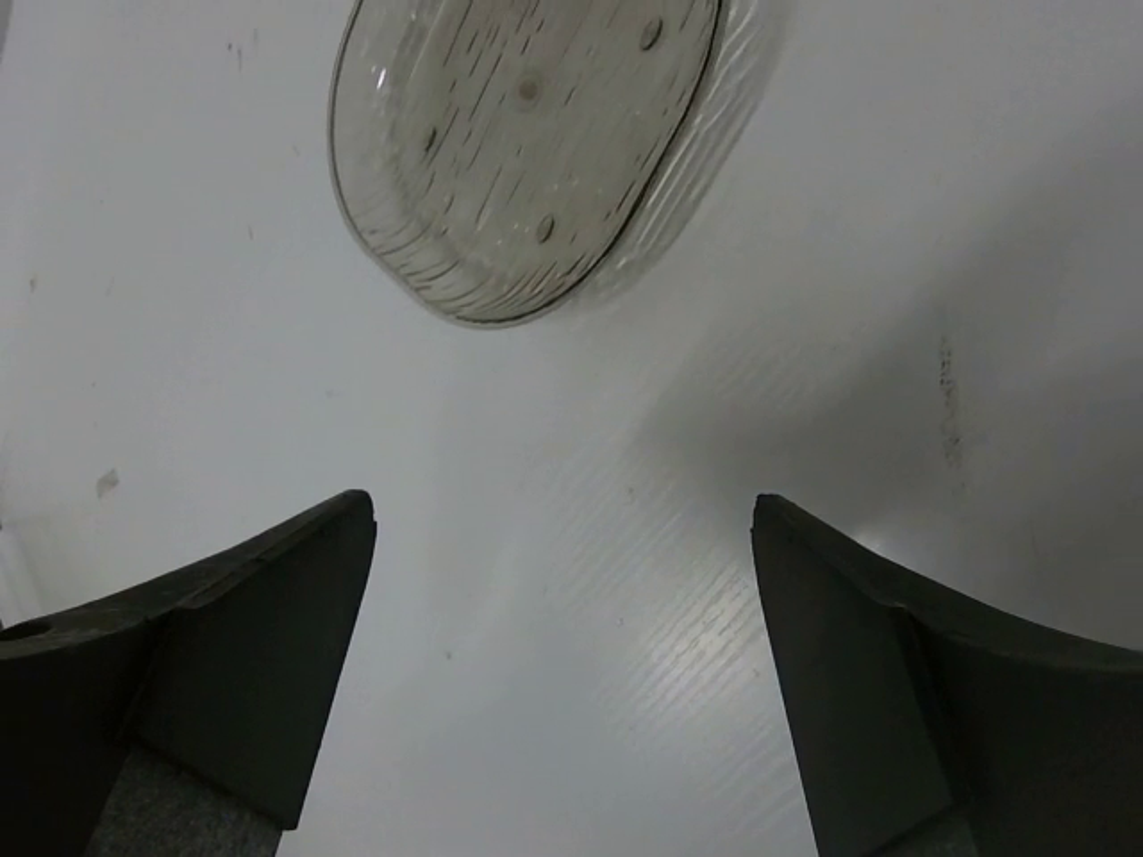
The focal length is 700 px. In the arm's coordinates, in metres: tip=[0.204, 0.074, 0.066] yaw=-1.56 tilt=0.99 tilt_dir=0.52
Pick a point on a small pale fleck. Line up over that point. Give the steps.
Small pale fleck: pixel (109, 481)
Going straight down, the gripper lands at: (692, 483)
Gap right in the picture ≈ -0.378 m
Gap up in the picture ≈ -0.028 m
Picture right, in the arm's axes = (cos(yaw), sin(yaw)) = (cos(-1.56), sin(-1.56)) = (0.011, -1.000)
Picture up, in the arm's axes = (-sin(yaw), cos(yaw)) = (1.000, 0.011)
Move = gap right × picture right + gap up × picture up = -0.378 × (0.011, -1.000) + (-0.028) × (1.000, 0.011) = (-0.032, 0.378) m
Goal = tip + move = (0.204, 0.074) + (-0.032, 0.378) = (0.172, 0.452) m
Length of the move = √((-0.032)² + 0.378²) = 0.379 m
Lined up before the move (within 0.02 m)? 0.379 ≥ 0.02, so no
